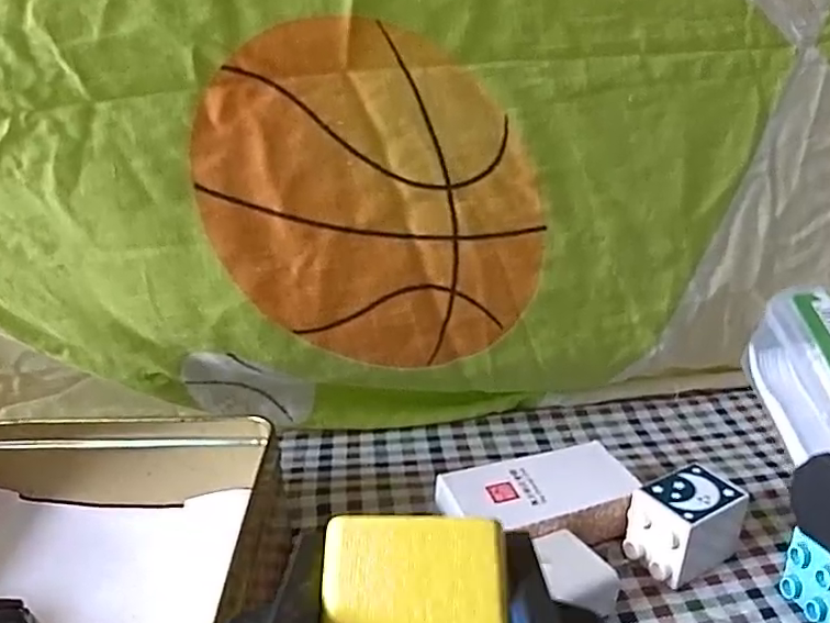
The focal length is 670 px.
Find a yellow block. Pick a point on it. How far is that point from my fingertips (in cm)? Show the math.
Where the fingertips would meet: at (411, 557), depth ≈ 13.1 cm
Yellow block: at (411, 586), depth ≈ 9.8 cm
Forward = object depth - fingertip depth = 9.8 - 13.1 = -3.3 cm
Right of the fingertips ≈ 0.0 cm
Down from the fingertips ≈ -0.4 cm
Total distance = sqrt(forward^2 + right^2 + down^2) = sqrt((-3.3)^2 + 0.0^2 + (-0.4)^2) = 3.3 cm
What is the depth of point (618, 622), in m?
0.22
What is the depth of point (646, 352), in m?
0.34
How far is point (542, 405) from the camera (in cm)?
36.9
